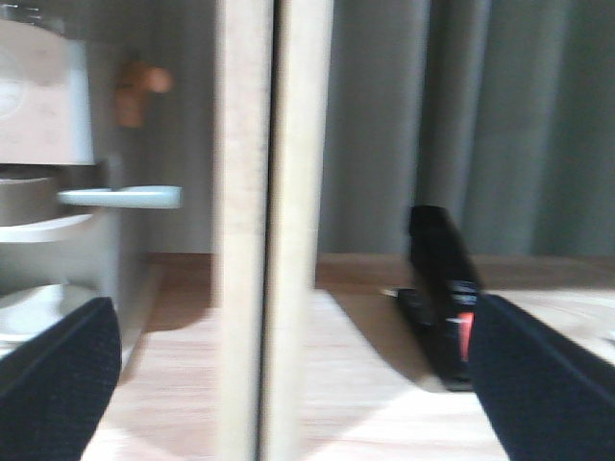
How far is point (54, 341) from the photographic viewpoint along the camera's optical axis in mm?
95

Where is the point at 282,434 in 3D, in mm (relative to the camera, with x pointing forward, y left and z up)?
(230, 7, -109)

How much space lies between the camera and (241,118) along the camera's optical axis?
0.15 m

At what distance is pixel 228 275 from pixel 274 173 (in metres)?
0.04

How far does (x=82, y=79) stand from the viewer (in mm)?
259

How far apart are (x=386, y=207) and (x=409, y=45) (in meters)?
0.20

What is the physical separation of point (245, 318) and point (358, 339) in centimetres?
19.7

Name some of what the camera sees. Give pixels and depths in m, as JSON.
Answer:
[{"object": "stapler", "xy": [441, 289], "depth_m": 0.330}]

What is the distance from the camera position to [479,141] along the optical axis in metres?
0.60

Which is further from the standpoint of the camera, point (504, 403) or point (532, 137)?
point (532, 137)

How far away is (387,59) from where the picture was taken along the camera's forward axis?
1.762 ft

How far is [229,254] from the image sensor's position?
0.17 metres

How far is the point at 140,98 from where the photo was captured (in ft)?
1.08

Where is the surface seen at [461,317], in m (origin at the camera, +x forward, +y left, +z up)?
(0.309, -0.107, -0.070)

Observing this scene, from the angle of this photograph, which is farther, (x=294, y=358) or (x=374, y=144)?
(x=374, y=144)

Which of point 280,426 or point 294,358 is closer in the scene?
point 294,358

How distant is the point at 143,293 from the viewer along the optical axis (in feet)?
1.32
